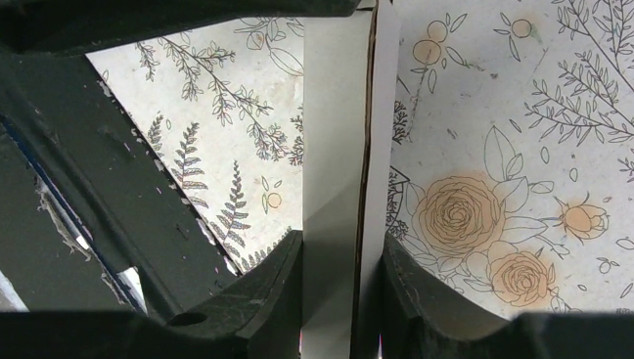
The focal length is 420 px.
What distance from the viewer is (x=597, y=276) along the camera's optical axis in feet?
0.609

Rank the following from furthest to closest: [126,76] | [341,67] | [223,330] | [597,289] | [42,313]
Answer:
[126,76] → [597,289] → [341,67] → [223,330] → [42,313]

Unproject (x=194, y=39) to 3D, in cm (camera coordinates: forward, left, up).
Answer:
(21.7, 6.1, 7.0)

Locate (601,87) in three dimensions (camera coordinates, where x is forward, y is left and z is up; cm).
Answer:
(17.8, -12.5, 4.1)

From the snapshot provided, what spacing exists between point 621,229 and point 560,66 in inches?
3.11

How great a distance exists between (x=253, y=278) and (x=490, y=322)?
5.3cm

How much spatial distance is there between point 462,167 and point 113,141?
0.592 ft

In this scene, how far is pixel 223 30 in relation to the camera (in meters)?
0.213

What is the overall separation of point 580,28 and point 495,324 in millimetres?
164

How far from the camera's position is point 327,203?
0.406 ft

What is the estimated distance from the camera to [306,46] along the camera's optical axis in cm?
11.8

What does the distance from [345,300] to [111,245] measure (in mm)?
167

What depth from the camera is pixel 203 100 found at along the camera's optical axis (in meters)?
0.219

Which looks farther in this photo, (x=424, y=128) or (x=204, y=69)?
(x=204, y=69)

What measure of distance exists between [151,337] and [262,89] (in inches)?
7.26

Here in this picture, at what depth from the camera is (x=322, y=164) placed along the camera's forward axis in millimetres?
123

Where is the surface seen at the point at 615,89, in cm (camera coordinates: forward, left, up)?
(17.7, -13.1, 3.9)

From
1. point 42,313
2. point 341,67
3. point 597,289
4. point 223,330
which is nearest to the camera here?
point 42,313

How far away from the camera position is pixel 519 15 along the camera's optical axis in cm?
18.3

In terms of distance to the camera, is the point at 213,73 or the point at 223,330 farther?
the point at 213,73

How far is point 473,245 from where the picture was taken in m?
0.197

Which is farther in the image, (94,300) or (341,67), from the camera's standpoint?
(94,300)

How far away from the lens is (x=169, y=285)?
234 millimetres
